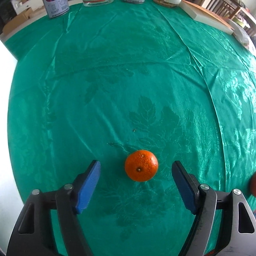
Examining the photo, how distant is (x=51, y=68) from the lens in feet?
0.484

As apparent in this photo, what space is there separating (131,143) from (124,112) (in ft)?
0.120

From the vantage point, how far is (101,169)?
131 mm

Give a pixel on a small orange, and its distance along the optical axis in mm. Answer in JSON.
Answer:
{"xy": [141, 165], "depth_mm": 110}

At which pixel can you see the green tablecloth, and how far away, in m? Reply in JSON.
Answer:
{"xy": [117, 88], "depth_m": 0.148}

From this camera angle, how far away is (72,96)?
0.142 metres

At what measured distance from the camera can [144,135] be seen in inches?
5.53

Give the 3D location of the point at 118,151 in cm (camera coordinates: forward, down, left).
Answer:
(13.5, 2.7, 1.1)

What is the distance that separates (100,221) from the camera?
11.8cm

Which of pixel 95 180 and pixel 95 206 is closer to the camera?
pixel 95 180

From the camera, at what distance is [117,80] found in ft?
0.492

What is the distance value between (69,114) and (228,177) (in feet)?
0.854

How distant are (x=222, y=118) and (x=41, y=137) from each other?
0.272 metres

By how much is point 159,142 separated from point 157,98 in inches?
2.21

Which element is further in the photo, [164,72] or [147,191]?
[164,72]

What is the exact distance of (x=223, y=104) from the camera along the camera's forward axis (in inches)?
6.26

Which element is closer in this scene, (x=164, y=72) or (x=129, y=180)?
(x=129, y=180)

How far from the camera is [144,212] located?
0.406ft

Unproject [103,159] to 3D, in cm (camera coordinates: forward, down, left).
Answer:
(13.3, 3.5, 2.8)
